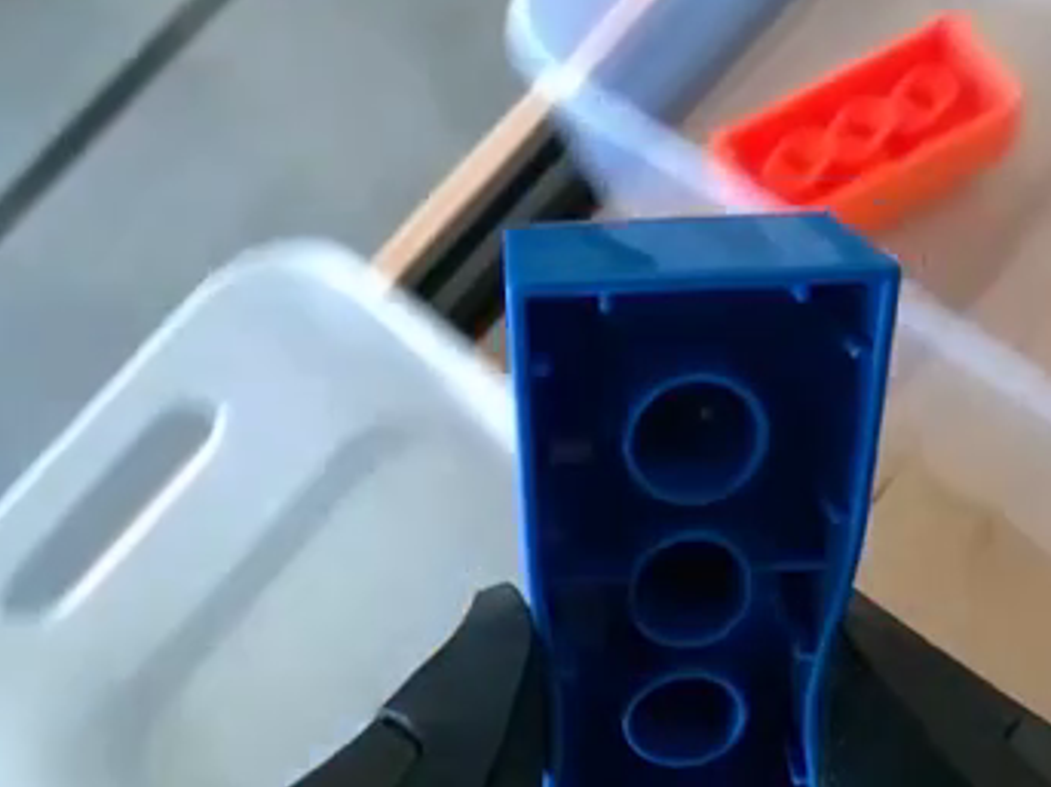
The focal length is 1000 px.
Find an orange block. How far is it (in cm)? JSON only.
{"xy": [902, 124], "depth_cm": 22.9}
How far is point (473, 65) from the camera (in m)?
1.441
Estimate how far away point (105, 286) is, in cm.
147.6
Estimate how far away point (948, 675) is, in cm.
8.5
